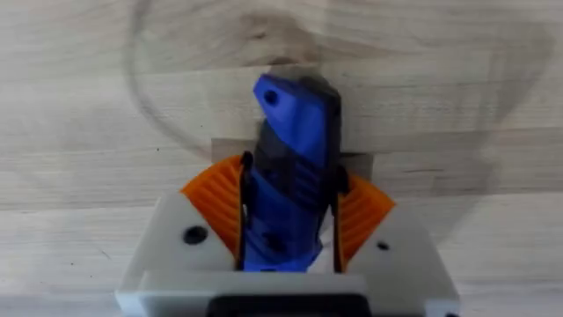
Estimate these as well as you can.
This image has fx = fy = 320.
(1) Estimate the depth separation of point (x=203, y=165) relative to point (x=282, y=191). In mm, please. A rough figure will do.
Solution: 30 mm
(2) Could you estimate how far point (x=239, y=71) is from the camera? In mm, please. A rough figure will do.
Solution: 178 mm
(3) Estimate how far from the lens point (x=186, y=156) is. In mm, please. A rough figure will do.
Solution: 206 mm
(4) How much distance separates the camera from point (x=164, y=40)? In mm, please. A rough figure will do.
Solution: 172 mm
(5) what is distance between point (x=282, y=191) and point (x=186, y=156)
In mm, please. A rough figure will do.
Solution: 70 mm
